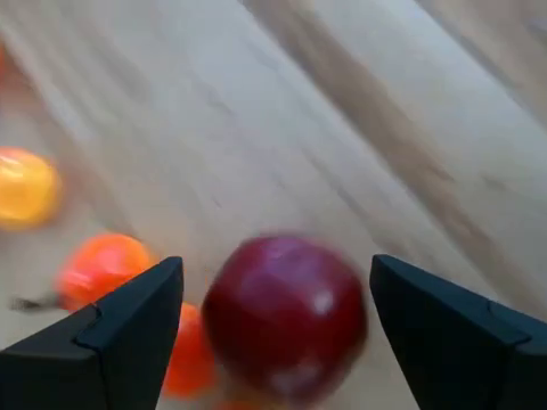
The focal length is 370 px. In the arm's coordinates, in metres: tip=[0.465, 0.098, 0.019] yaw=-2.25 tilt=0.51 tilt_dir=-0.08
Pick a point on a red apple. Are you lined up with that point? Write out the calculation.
Red apple: at (284, 313)
Going straight down, the gripper lands at: (284, 267)
Offset right in the picture ≈ 0.002 m
Offset up in the picture ≈ -0.011 m
Picture right, in the arm's axes = (cos(yaw), sin(yaw)) = (cos(-2.25), sin(-2.25)) = (-0.628, -0.778)
Picture up, in the arm's axes = (-sin(yaw), cos(yaw)) = (0.778, -0.628)
Move = offset right × picture right + offset up × picture up = 0.002 × (-0.628, -0.778) + (-0.011) × (0.778, -0.628) = (-0.010, 0.005) m
Goal = tip + move = (0.465, 0.098) + (-0.010, 0.005) = (0.455, 0.103) m
Length of the move = √((-0.010)² + 0.005²) = 0.011 m
Lined up (within 0.02 m)? 0.011 < 0.02, so yes
